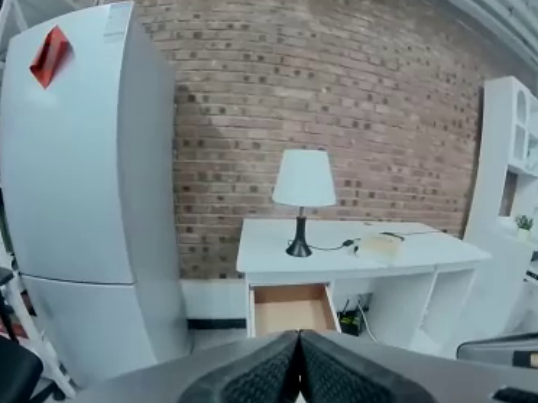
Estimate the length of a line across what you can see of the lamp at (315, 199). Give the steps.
True size: about 15.6 cm
Endpoints: (286, 205), (335, 196)
Size in pixels = sqrt((335 - 286)^2 + (205 - 196)^2) = 50 px
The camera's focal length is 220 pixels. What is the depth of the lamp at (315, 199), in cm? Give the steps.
Depth = focal length * true size / size in pixels = 220 * 15.6 / 50 = 68.6 cm
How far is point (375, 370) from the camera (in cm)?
6.6
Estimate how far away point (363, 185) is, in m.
1.308
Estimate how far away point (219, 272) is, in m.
1.272
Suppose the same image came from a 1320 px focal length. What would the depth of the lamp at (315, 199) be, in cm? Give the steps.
Depth = focal length * true size / size in pixels = 1320 * 15.6 / 50 = 411.8 cm
